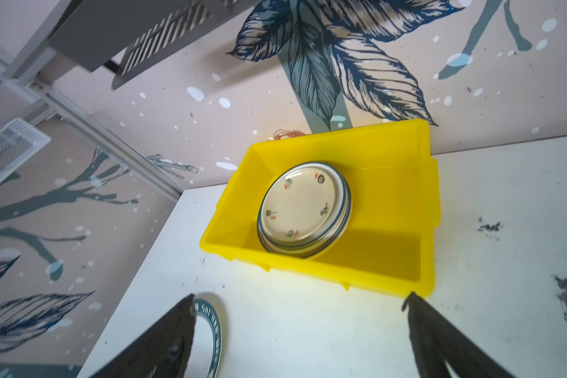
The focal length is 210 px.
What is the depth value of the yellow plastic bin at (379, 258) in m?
0.328 m.

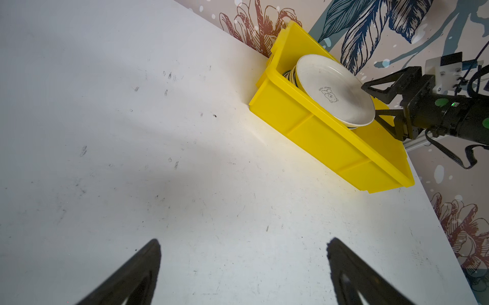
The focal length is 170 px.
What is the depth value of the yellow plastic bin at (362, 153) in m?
0.325 m.

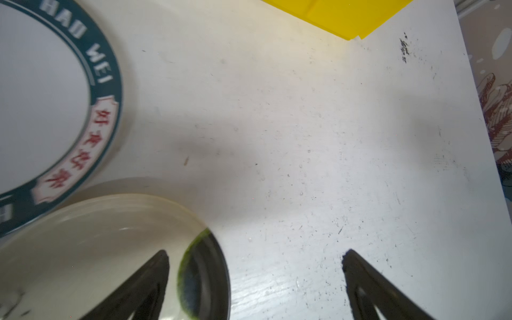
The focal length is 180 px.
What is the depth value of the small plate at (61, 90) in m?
0.132 m.

